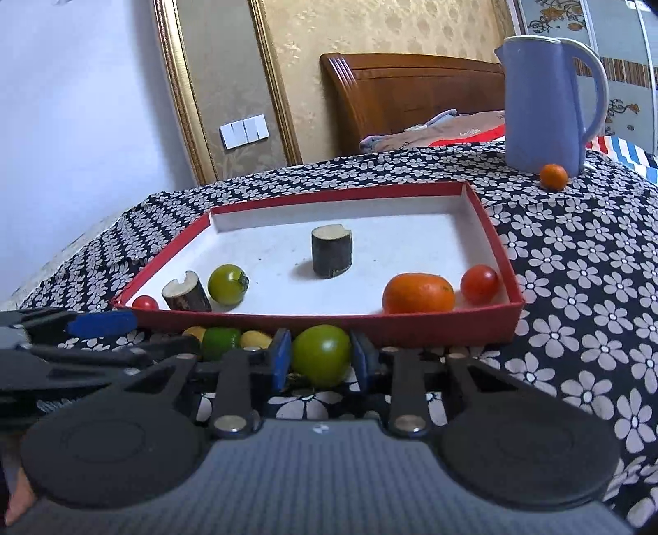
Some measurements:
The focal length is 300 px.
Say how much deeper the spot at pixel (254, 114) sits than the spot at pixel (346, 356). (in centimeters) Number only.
90.0
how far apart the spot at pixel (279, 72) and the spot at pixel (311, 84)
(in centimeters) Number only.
18.6
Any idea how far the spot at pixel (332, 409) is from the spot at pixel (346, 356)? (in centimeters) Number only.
3.0
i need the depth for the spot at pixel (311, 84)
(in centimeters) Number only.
115.8
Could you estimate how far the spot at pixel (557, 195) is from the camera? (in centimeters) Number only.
30.9
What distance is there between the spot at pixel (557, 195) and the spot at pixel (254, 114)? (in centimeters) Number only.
103.2
